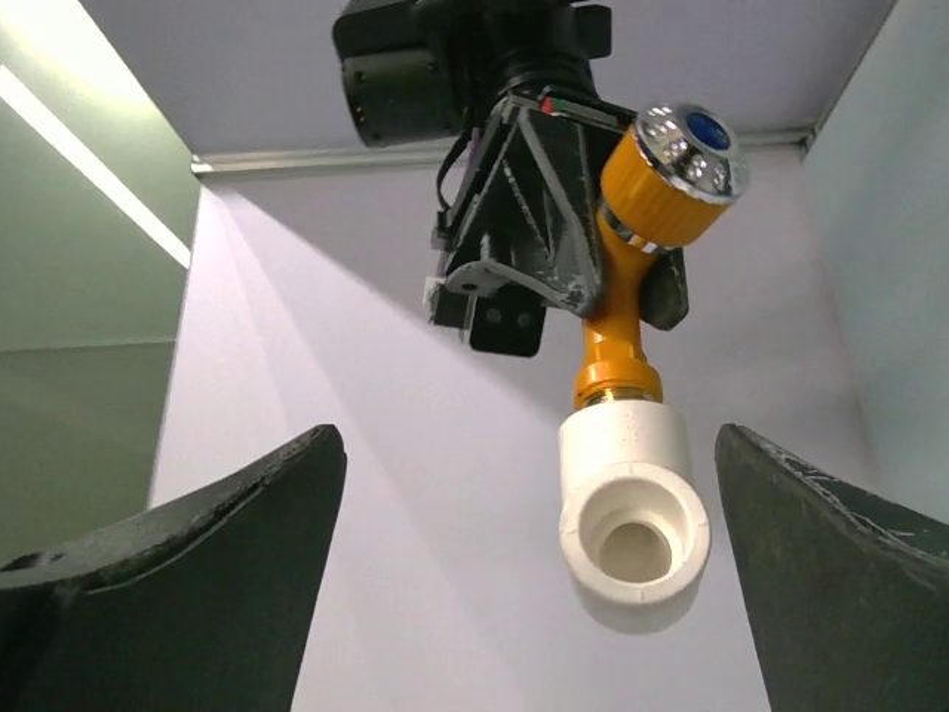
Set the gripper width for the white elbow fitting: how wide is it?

roughly 3.3 cm

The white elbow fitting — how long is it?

roughly 5.7 cm

